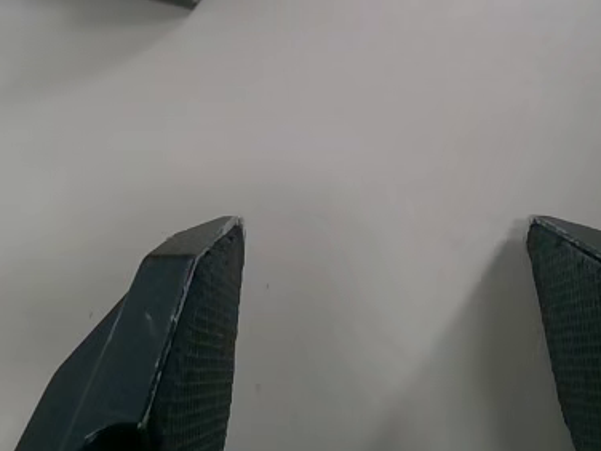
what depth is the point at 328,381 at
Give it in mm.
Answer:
Close to 101 millimetres.
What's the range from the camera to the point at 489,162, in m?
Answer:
The point at 489,162 sits about 0.109 metres away.
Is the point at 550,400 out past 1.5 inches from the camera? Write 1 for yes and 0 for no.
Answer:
1
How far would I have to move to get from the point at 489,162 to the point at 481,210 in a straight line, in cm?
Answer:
That's roughly 0.9 centimetres.
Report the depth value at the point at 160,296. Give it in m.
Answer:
Close to 0.074 metres.
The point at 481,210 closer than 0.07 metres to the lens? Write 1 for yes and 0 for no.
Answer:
0
